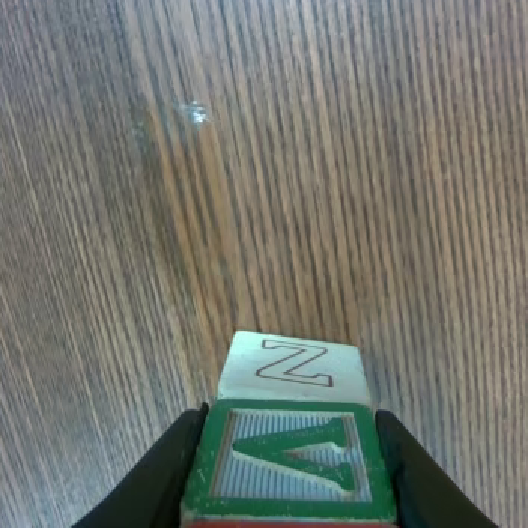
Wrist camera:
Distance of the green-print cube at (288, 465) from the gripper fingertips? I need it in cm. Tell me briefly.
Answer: About 2.3 cm.
